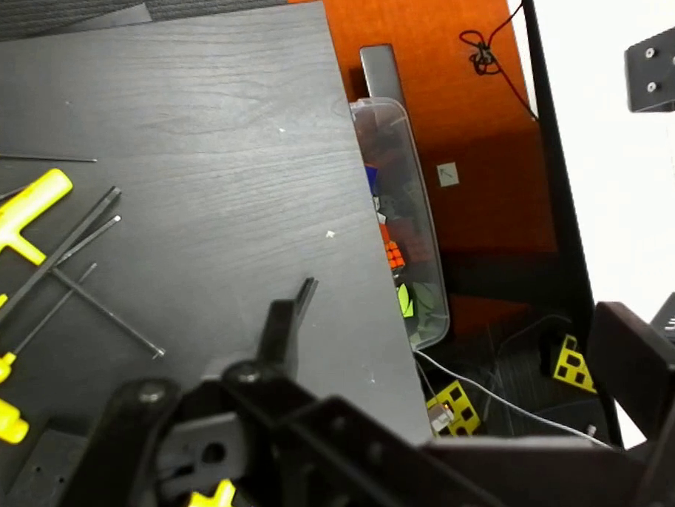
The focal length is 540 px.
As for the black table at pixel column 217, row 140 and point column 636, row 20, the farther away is point column 636, row 20.
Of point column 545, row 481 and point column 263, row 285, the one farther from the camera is point column 263, row 285.
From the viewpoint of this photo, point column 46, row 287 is fifteen inches away.
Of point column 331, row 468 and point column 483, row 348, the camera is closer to point column 331, row 468.
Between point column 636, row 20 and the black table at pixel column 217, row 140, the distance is twenty-two inches.
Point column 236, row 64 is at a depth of sixteen inches.
